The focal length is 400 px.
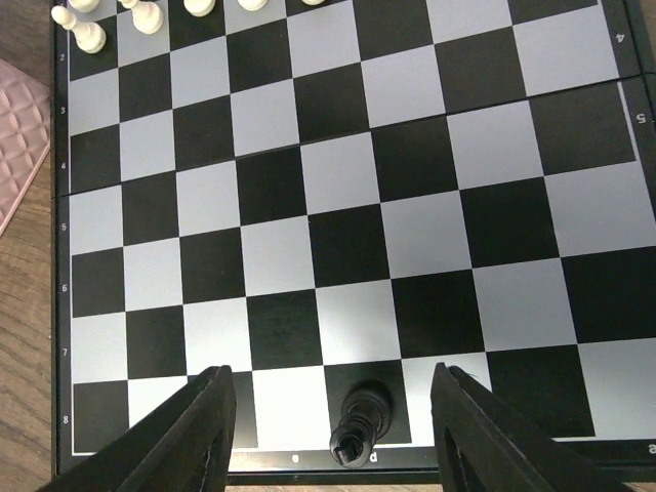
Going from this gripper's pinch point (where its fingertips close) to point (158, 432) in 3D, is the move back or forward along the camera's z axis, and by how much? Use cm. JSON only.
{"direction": "back", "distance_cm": 3.3}

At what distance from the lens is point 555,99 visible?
0.154 meters

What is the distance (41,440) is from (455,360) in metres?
0.218

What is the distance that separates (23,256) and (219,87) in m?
0.154

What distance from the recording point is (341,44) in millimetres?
179

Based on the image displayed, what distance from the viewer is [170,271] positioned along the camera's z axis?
7.31 inches

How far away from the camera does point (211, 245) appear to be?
0.598ft

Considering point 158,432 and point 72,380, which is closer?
point 158,432

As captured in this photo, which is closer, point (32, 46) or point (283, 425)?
point (283, 425)

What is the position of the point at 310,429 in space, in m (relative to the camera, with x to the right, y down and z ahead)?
(-0.006, 0.075, 0.161)

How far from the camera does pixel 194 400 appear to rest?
72mm

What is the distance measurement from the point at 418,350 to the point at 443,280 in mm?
29

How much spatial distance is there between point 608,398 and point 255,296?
0.137 meters

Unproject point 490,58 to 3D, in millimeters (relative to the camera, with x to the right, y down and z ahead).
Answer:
(67, -77, 162)

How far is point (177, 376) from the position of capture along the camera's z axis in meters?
0.178

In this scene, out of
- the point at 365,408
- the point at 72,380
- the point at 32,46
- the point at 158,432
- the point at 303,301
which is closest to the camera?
the point at 158,432

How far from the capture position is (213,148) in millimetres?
188

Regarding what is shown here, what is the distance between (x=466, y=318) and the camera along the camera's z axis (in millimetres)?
152

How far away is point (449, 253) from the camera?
0.157 m

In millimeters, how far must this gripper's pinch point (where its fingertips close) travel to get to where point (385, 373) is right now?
67

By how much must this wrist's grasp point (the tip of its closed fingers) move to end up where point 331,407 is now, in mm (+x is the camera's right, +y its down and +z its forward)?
(1, 30, 65)

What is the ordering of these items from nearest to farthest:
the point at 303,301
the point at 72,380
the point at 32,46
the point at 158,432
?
the point at 158,432 → the point at 303,301 → the point at 72,380 → the point at 32,46

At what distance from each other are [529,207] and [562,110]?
4.0cm

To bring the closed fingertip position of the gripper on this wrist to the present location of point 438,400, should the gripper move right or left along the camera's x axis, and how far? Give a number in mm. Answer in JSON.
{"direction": "right", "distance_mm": 24}

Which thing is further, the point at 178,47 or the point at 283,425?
the point at 178,47

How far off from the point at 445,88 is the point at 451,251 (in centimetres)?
6.8

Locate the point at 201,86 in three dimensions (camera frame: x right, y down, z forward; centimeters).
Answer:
(-6.1, -7.8, 19.4)
